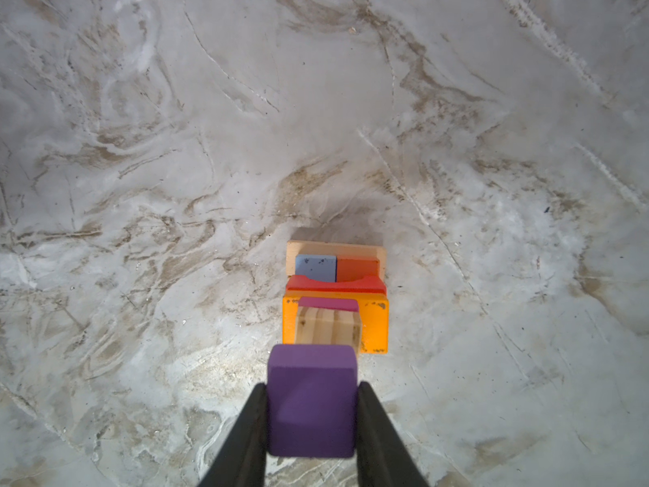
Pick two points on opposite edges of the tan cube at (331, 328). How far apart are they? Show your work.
Physical size ≈ 2.9 cm
Endpoints: (295, 323), (360, 333)
Size in pixels = sqrt((360 - 295)^2 + (333 - 323)^2) = 66 px
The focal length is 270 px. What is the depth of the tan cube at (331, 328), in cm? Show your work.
Depth = focal length * physical size / size in pixels = 270 * 2.9 / 66 = 11.9 cm
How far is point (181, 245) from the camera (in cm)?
22.7
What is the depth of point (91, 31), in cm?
21.7
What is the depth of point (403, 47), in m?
0.203
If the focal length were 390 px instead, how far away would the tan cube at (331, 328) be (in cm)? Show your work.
Depth = focal length * physical size / size in pixels = 390 * 2.9 / 66 = 17.1 cm
